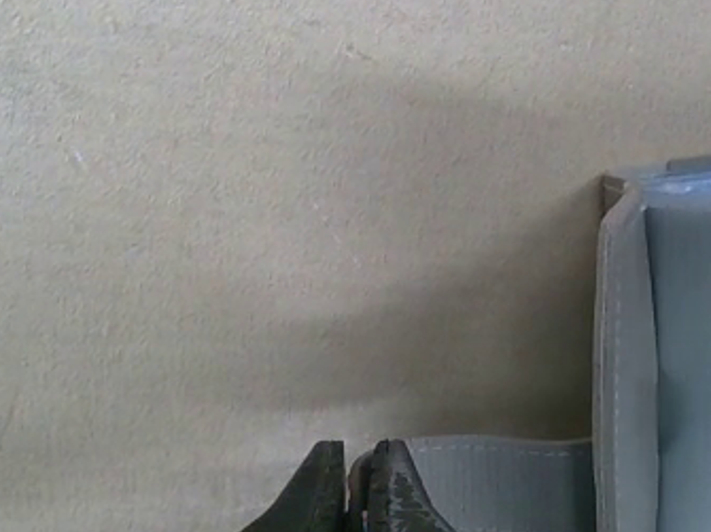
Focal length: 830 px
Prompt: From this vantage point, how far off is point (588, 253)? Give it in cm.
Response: ~20.1 centimetres.

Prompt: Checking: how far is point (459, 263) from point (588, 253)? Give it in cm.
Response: ~3.4 centimetres.

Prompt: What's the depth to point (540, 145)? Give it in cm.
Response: ~19.5 centimetres.

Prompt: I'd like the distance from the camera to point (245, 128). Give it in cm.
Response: ~17.7 centimetres.

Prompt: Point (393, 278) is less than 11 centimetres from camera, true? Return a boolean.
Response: False

